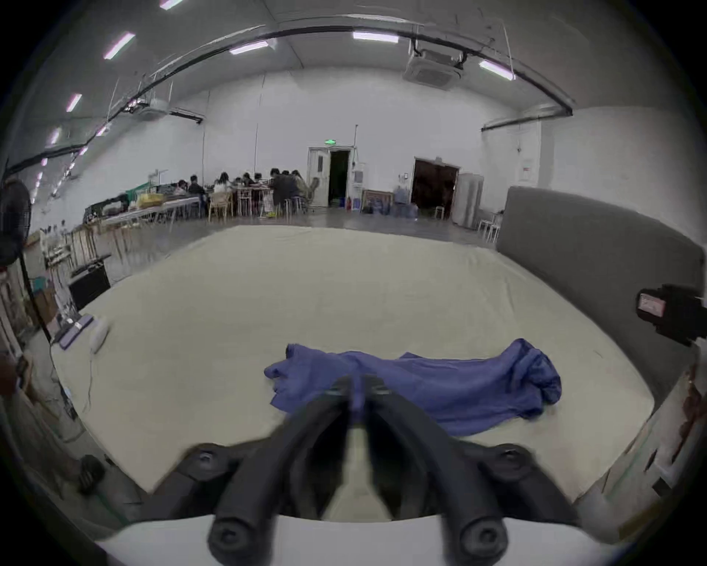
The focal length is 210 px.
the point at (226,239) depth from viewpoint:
1.06 m
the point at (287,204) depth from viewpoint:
4.77 m
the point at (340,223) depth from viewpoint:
4.53 m
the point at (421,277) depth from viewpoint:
0.75 m
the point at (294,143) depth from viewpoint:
5.84 m
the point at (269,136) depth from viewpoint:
5.68 m
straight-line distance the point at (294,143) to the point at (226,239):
6.66 m
